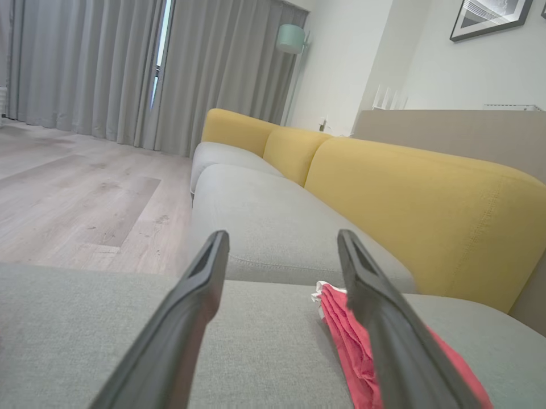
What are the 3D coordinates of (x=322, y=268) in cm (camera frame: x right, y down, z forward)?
(11.1, 14.4, 61.5)

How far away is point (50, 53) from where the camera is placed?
285.7cm

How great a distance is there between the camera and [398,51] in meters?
1.805

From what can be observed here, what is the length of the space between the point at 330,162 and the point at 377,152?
0.342m

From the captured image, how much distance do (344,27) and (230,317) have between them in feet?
8.622

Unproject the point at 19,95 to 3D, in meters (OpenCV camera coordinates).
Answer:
(-2.619, -1.127, 2.872)

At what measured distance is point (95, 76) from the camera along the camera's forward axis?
3.034m

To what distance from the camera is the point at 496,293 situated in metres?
0.720

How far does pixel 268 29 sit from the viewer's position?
3319 mm

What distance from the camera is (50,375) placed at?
0.196 meters

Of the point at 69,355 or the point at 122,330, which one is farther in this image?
the point at 122,330

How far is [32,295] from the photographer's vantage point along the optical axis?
0.913 ft

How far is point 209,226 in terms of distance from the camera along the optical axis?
0.700 metres

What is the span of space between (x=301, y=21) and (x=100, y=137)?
2.708 metres

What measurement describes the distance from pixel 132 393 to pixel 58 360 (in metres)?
0.216

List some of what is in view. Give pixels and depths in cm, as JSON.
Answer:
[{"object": "folded garment", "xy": [337, 329], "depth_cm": 28.0}, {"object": "cushion", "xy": [259, 340], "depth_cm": 28.3}, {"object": "yellow backrest", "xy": [428, 215], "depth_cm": 78.2}]

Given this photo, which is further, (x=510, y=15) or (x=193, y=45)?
(x=193, y=45)

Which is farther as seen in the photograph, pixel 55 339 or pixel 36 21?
pixel 36 21
